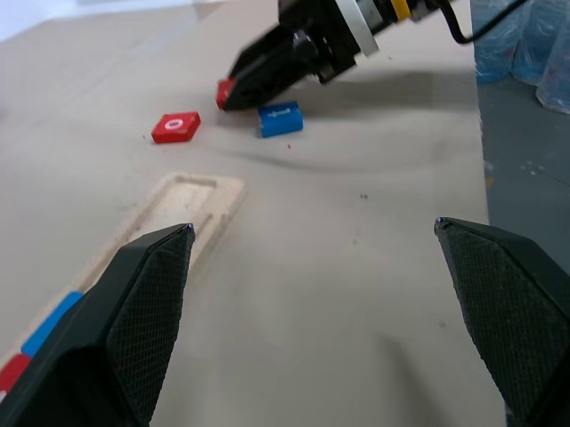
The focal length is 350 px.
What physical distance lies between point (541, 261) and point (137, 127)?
0.955 ft

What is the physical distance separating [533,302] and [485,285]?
0.015 metres

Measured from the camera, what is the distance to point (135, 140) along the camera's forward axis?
0.900 ft

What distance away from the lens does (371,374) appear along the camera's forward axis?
0.124m

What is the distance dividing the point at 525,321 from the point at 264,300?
0.347ft

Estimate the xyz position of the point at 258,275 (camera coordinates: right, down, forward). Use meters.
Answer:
(-0.012, 0.029, 0.165)

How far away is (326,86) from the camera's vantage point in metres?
0.288

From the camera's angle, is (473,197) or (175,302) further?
(473,197)

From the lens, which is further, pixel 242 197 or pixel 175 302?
pixel 242 197

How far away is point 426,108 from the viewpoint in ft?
0.798

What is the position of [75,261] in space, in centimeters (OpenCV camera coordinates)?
(-11.3, 2.6, 18.8)

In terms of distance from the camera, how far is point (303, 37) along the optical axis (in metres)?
0.221

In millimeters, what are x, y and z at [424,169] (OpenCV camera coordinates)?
(79, -26, 200)

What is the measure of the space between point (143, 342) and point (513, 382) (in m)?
0.073

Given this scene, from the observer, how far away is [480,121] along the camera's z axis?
0.225 meters

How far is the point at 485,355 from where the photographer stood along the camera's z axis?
79 mm

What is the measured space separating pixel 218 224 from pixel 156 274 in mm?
114

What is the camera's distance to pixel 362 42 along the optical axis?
224mm

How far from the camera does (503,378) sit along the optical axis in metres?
0.071

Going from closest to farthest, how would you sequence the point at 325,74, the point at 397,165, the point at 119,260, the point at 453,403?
1. the point at 119,260
2. the point at 453,403
3. the point at 397,165
4. the point at 325,74

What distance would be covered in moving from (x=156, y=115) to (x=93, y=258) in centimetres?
15.8

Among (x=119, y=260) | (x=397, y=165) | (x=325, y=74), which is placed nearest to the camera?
(x=119, y=260)

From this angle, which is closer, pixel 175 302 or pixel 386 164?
pixel 175 302
